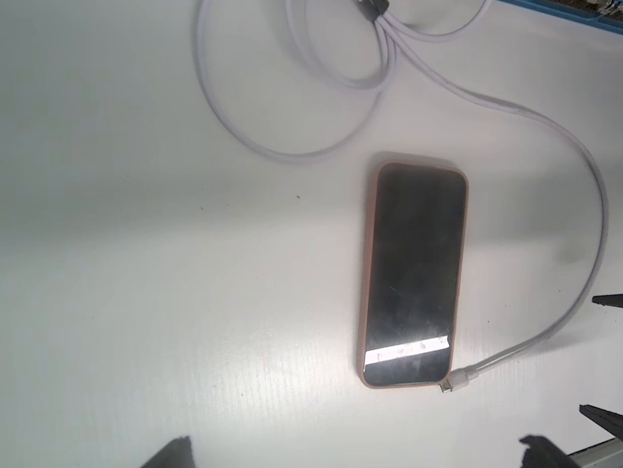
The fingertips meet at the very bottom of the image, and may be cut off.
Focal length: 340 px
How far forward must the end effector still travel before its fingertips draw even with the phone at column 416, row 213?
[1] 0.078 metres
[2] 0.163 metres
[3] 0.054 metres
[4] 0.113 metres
[2] 0.163 metres
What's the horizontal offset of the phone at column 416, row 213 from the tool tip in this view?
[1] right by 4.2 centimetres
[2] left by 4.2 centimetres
[1] right by 4.2 centimetres
